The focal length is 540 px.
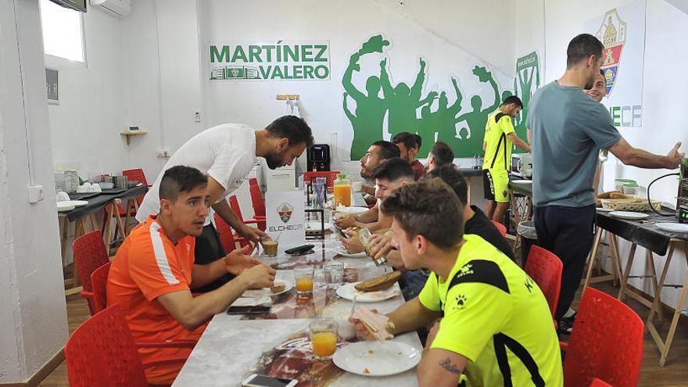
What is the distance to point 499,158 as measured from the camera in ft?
22.0

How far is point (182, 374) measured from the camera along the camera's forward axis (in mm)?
1571

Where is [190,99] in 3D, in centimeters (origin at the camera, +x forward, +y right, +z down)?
(802, -229, -140)

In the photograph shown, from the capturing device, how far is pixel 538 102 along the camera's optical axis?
334 cm

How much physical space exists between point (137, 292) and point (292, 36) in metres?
6.72

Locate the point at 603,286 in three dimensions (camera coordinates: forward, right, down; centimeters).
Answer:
(507, 245, 88)

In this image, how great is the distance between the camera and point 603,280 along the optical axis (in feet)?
16.5

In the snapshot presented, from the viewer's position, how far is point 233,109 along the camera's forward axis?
842 centimetres

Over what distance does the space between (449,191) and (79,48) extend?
21.2 ft

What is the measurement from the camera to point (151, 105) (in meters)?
8.00

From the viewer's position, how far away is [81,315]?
15.1 ft

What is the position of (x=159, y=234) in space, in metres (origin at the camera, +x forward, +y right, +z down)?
(2.16, -0.74, 0.16)

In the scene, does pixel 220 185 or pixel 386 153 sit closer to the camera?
pixel 220 185

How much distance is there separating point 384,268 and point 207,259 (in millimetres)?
1013

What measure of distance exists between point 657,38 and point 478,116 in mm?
3908

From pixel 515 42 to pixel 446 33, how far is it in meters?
1.08

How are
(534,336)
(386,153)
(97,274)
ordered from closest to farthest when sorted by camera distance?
(534,336) → (97,274) → (386,153)

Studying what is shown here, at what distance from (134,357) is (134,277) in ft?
1.21

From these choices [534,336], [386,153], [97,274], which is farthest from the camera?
[386,153]

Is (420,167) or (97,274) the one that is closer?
(97,274)

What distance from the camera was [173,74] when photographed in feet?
26.2

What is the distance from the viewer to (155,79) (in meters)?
7.96
